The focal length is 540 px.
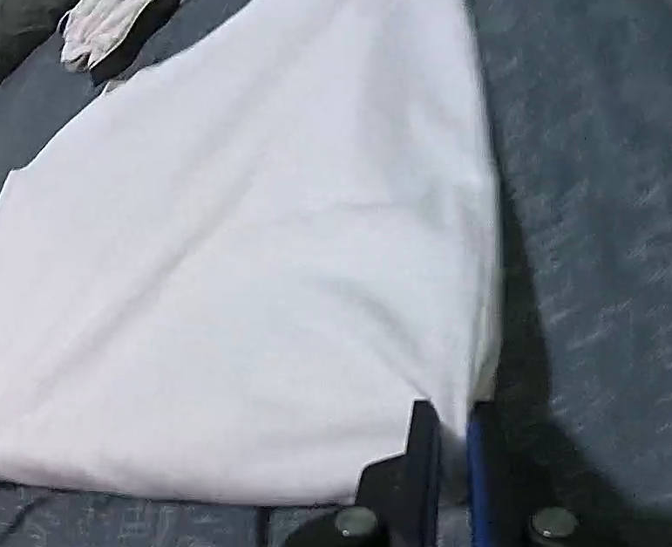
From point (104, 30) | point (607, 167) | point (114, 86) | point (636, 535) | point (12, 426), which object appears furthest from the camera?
point (104, 30)

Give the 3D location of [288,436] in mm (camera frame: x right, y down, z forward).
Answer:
(-15, 46, 150)

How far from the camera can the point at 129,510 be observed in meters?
0.207

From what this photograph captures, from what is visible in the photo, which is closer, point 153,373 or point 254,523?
point 254,523

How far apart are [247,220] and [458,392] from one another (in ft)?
0.418

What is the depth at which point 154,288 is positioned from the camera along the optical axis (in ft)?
0.779

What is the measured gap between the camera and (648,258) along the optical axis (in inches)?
5.21

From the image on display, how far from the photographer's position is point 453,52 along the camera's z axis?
0.219 m

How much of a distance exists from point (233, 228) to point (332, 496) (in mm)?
124

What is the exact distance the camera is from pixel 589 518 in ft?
0.357

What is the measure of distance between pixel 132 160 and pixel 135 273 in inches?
4.40

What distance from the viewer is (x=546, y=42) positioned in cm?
19.7

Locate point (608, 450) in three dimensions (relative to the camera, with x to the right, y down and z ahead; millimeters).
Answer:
(65, 44, 114)

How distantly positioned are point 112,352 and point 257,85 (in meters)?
0.157

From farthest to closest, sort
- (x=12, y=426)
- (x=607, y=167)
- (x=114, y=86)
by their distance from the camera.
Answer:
(x=114, y=86) > (x=12, y=426) > (x=607, y=167)

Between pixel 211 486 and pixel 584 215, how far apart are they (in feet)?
0.498

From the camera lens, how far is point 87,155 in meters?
0.385

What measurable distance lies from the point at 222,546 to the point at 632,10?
0.265 meters

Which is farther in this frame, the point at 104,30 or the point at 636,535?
the point at 104,30

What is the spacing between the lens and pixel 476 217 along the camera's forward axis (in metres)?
0.165

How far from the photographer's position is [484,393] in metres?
0.128

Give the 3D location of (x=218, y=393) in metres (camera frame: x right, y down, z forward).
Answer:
(-0.041, 0.040, 0.179)

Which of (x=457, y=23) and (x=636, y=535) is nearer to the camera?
(x=636, y=535)
